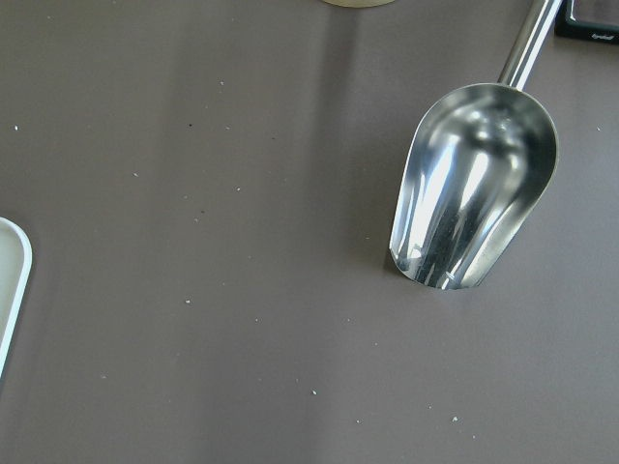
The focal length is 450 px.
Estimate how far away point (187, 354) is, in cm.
34.0
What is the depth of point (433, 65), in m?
0.360
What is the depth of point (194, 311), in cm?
34.4
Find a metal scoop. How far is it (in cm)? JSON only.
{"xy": [474, 188], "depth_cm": 32.0}
